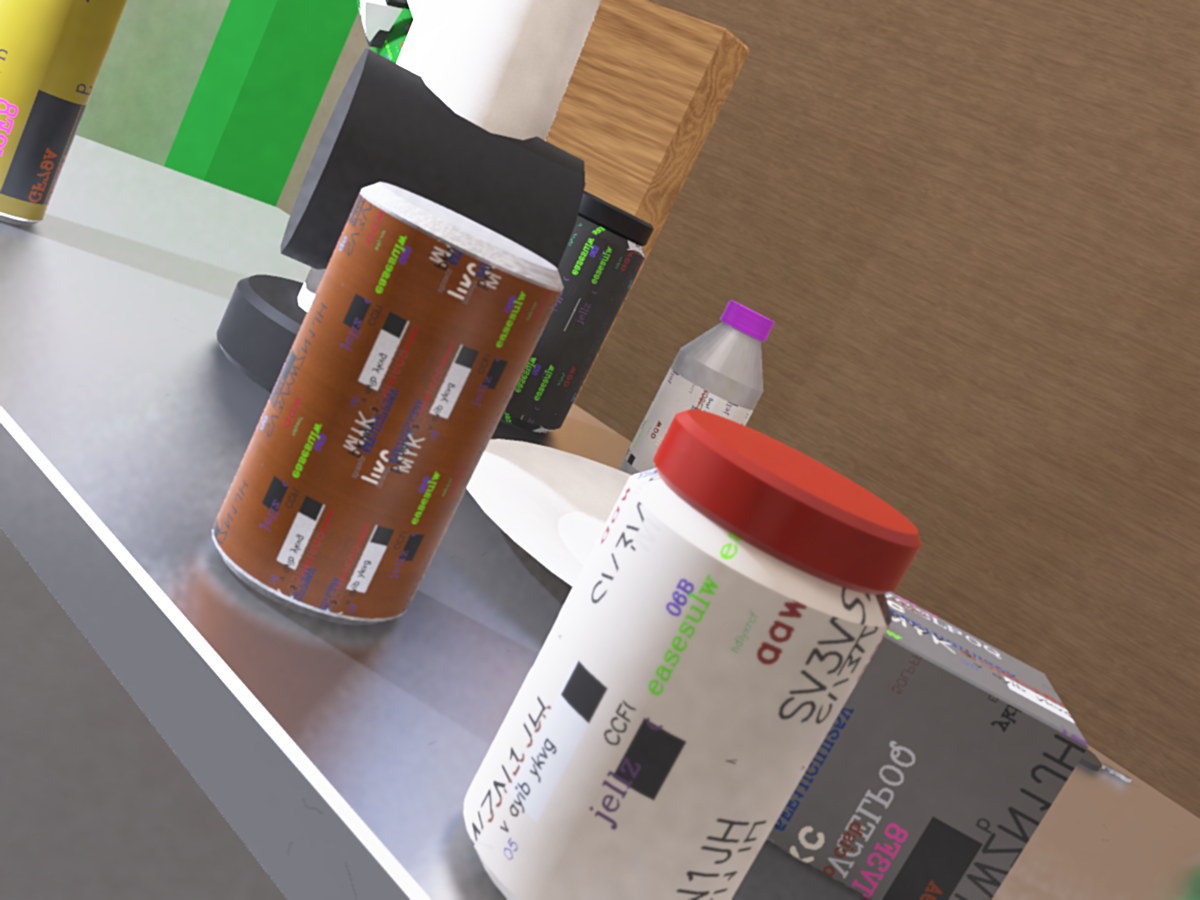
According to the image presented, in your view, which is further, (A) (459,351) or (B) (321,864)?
(A) (459,351)

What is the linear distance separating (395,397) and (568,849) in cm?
13.6

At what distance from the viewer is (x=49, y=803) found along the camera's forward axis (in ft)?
5.260

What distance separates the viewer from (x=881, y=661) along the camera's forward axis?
33.0 centimetres

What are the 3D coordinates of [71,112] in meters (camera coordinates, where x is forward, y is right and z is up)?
(0.589, -0.272, 0.174)

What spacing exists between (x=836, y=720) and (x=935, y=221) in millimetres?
3611

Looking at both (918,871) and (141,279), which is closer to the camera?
(918,871)

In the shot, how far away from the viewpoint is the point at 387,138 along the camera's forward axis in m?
0.514

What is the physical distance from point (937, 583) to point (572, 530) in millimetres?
3290

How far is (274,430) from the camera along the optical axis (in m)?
0.333

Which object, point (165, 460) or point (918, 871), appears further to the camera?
point (165, 460)

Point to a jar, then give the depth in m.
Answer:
(689, 673), 0.233 m

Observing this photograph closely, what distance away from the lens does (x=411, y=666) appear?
13.39 inches

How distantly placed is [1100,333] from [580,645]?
11.635 ft

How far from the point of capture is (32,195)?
59.4 centimetres

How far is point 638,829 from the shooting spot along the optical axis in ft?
0.783

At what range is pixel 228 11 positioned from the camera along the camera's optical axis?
3014 mm

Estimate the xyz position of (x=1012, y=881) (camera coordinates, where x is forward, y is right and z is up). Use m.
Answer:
(0.405, 0.146, -0.153)
